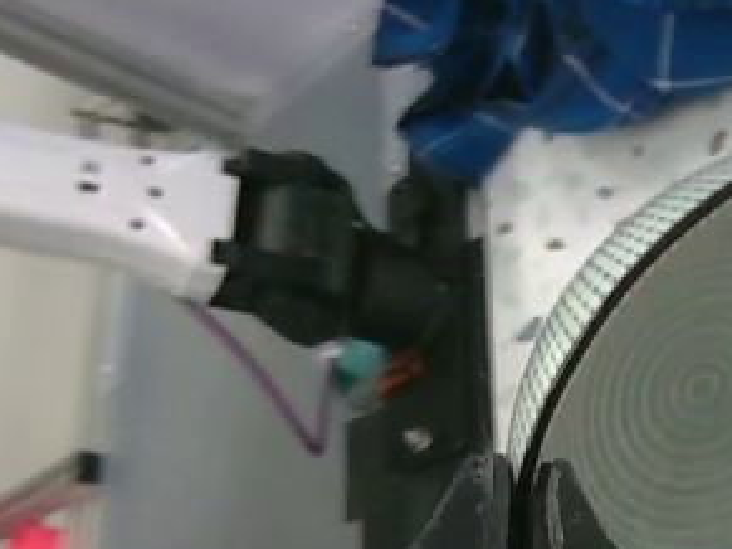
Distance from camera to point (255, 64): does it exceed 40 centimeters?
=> yes
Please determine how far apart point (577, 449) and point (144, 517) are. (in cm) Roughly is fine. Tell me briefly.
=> The distance separating point (577, 449) and point (144, 517) is roughly 73 centimeters.
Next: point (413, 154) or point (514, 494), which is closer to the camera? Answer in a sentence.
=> Comparing how far point (413, 154) and point (514, 494) are from the camera, the nearer is point (514, 494).
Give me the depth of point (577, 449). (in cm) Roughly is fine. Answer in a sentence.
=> The distance from the camera to point (577, 449) comes out to 15 centimeters.
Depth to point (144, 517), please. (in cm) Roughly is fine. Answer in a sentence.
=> From where the picture was taken, point (144, 517) is about 83 centimeters away.
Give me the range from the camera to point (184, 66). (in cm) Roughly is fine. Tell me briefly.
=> Point (184, 66) has a depth from the camera of 86 centimeters.
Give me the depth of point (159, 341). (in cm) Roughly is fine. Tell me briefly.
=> The camera sees point (159, 341) at a depth of 91 centimeters.
